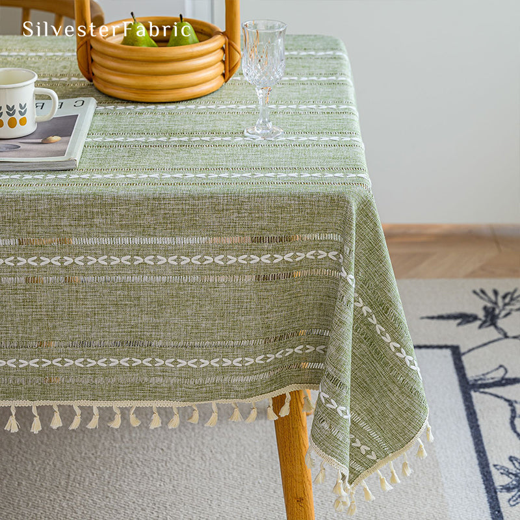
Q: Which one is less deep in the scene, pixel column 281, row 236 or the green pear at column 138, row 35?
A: I'd say pixel column 281, row 236.
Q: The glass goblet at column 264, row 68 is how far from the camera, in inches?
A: Estimated at 58.7 in.
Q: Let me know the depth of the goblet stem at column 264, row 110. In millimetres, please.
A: Around 1500 mm.
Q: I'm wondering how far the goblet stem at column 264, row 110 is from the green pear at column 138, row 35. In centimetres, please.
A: Around 24.4 cm, point to point.
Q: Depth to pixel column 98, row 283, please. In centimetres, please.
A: Approximately 136.1 cm.
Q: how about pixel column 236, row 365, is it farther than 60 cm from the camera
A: Yes.
